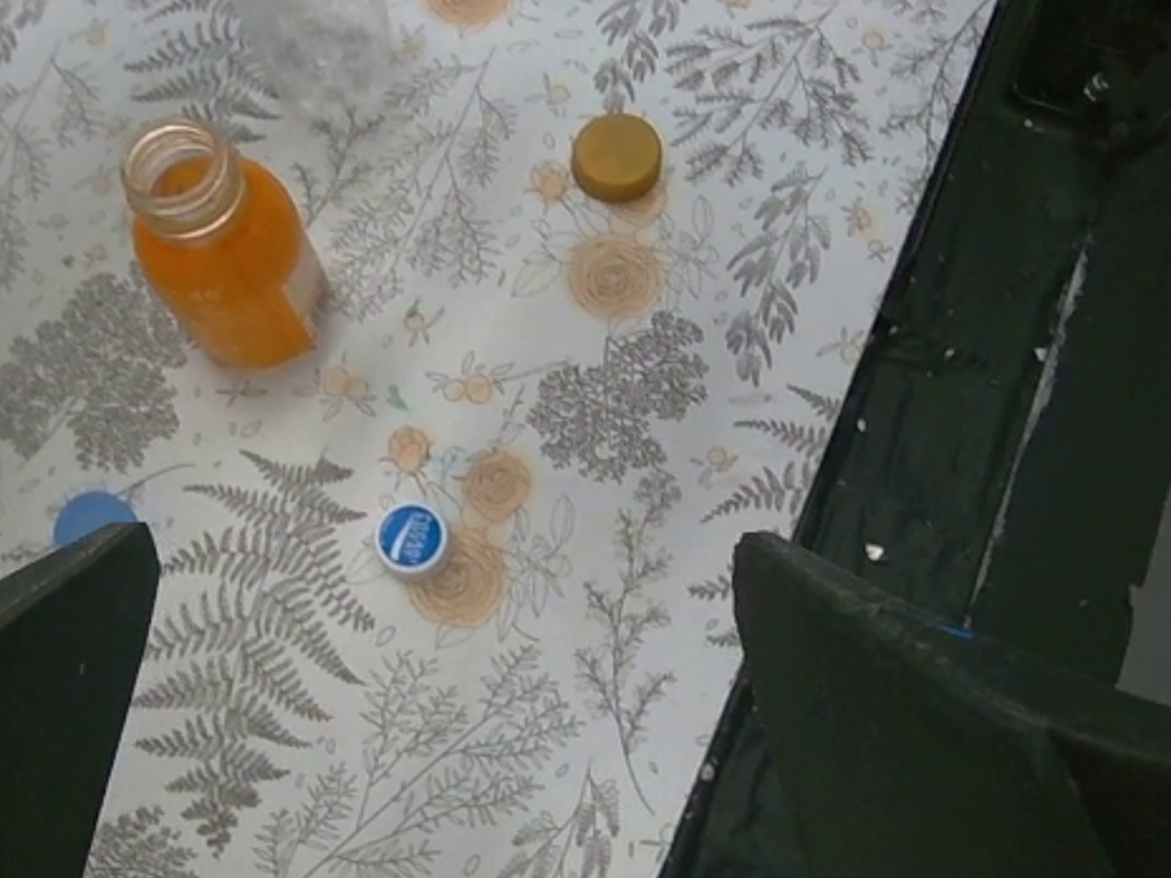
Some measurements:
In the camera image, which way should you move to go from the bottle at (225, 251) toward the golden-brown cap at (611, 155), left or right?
right
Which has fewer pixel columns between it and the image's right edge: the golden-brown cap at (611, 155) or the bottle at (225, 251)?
the golden-brown cap
